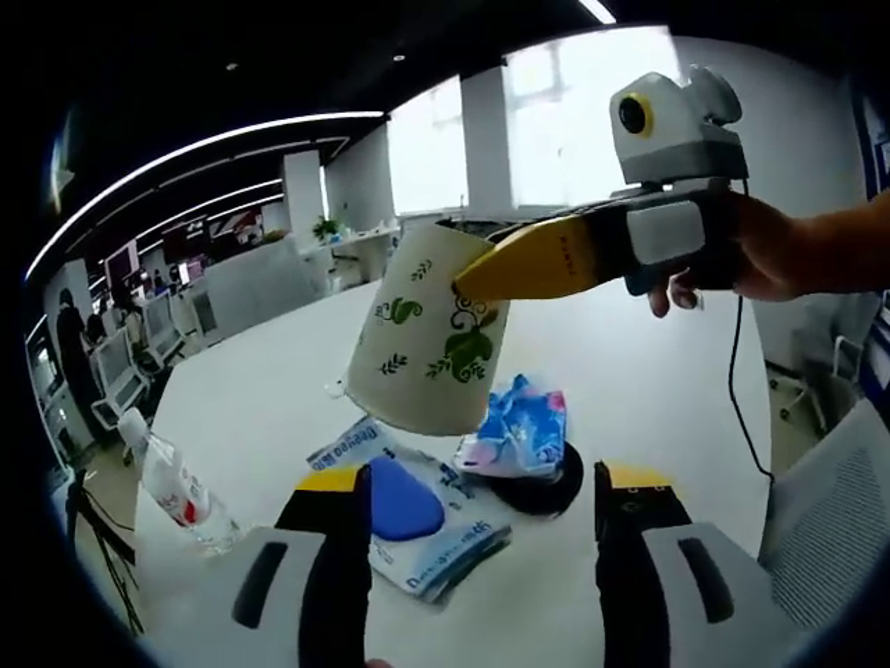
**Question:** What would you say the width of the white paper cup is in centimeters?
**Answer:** 6 centimeters.

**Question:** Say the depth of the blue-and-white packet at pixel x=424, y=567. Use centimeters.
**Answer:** 18 centimeters.

